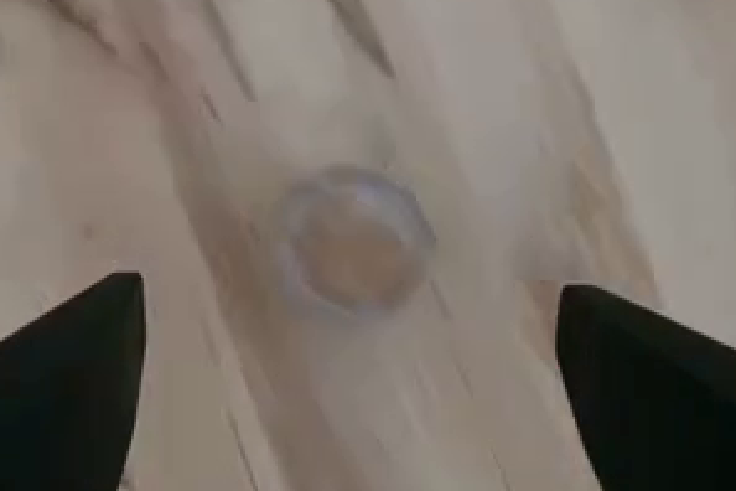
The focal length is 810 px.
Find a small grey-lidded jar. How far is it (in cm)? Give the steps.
Location: (350, 241)
Edge pixels: (278, 238), (434, 238)
Size in the image = 434 − 278 = 156 px
Actual size ≈ 5.0 cm
Depth = focal length × actual size / size in the image = 810 × 5.0 / 156 = 26.0 cm
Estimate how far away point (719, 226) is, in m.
0.260
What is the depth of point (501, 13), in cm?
26.0
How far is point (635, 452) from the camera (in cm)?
8.8
